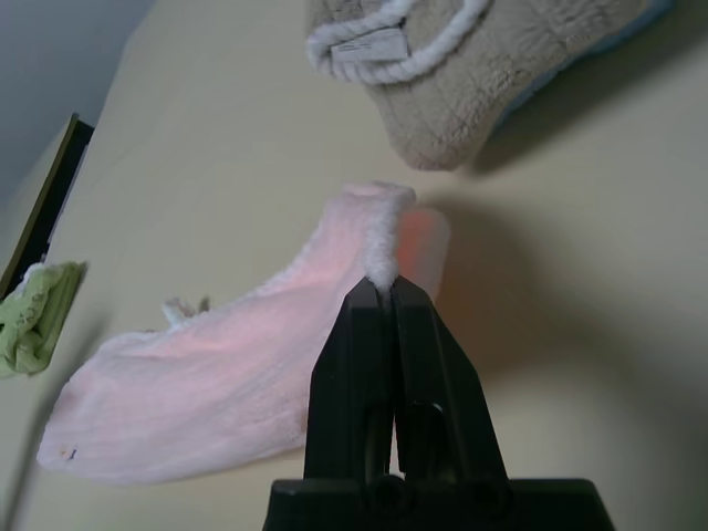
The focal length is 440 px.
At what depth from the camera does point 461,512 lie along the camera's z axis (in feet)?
0.202

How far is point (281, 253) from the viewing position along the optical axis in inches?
11.93

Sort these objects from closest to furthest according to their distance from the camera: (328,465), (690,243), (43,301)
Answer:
(328,465) → (690,243) → (43,301)

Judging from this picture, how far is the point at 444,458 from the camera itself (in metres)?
0.079

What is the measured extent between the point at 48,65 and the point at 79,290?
903 mm

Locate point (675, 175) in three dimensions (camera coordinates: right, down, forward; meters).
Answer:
(0.127, -0.035, 0.167)

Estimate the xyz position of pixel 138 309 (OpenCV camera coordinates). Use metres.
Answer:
(-0.210, 0.044, 0.436)

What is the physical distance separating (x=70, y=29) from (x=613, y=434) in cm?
137.4

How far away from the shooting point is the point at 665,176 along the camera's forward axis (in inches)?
6.67

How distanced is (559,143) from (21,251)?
1202mm

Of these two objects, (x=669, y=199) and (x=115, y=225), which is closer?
(x=669, y=199)

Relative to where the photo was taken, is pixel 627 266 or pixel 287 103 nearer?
pixel 627 266

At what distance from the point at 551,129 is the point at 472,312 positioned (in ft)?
0.314

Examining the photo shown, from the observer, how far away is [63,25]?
3.502 ft

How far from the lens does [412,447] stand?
8.8 cm

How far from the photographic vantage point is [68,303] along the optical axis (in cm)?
60.8

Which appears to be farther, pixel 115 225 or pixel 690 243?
pixel 115 225

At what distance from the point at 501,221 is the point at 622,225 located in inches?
1.99

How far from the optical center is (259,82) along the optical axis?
0.425 metres

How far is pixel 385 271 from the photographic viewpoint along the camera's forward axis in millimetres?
128

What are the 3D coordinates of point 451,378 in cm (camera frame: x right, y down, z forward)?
(2.2, 2.4, 9.0)

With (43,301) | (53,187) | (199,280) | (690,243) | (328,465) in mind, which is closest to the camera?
(328,465)

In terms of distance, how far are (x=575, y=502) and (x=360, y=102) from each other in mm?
287
